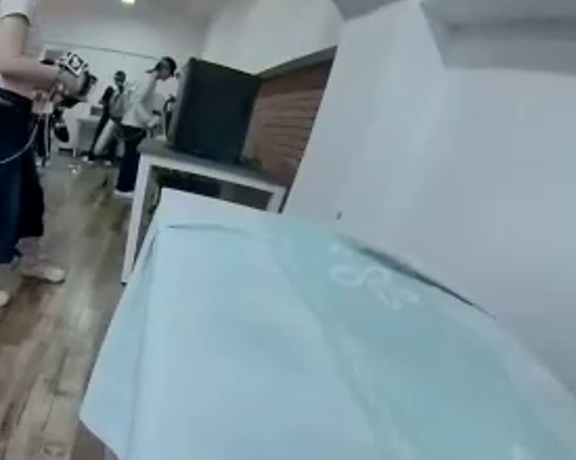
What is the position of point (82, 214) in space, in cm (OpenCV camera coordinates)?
(-177.5, -23.0, 246.5)

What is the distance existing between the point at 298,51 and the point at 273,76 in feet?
2.041

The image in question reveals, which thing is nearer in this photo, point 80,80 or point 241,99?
point 80,80

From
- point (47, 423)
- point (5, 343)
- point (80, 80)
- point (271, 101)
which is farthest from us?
point (271, 101)

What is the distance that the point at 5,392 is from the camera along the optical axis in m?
0.642

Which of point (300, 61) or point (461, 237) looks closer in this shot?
point (461, 237)

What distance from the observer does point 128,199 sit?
3.339 m

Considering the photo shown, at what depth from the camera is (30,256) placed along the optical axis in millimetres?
1301

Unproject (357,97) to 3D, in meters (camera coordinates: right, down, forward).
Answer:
(0.249, -0.458, 1.163)

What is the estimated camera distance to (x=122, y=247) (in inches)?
81.27

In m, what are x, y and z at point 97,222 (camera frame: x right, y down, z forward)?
(-1.556, -0.133, 2.365)

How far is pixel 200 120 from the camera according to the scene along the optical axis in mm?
1697

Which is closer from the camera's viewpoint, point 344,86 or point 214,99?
point 344,86

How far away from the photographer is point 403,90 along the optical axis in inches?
41.46

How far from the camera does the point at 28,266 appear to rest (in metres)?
1.297

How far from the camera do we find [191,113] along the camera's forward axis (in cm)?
166.3

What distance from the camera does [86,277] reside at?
4.969ft

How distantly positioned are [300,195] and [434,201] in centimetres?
52.8

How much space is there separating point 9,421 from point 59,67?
1.256 metres

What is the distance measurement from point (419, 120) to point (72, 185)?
3681 millimetres

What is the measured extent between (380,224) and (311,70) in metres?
1.240

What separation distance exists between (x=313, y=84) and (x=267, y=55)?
2.135 ft

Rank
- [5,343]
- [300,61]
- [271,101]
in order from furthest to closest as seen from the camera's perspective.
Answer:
[271,101] → [300,61] → [5,343]
